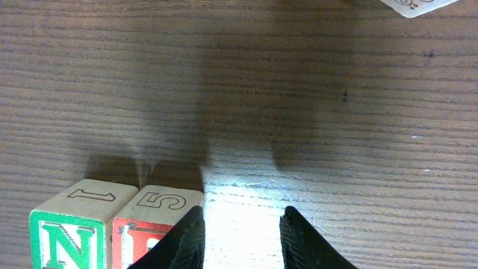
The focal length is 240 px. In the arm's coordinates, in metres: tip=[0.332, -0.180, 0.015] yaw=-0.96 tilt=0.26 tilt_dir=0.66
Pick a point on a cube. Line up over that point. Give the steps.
Cube: pixel (72, 219)
Going straight down, the gripper lands at: (239, 193)
Error right in the image ~ -0.063 m
Error up in the image ~ 0.002 m
Image right, in the arm's axes = (cos(yaw), sin(yaw)) = (cos(-0.96), sin(-0.96)) = (0.574, -0.819)
Image up, in the arm's axes = (-sin(yaw), cos(yaw)) = (0.819, 0.574)
Move = error right * image right + error up * image up = -0.063 * (0.574, -0.819) + 0.002 * (0.819, 0.574) = (-0.035, 0.053) m
New position = tip + move = (0.332, -0.180) + (-0.035, 0.053) = (0.297, -0.127) m
Distance to move = sqrt((-0.035)**2 + 0.053**2) = 0.064 m
Lined up to begin with (within 0.02 m)? 0.064 >= 0.02, so no
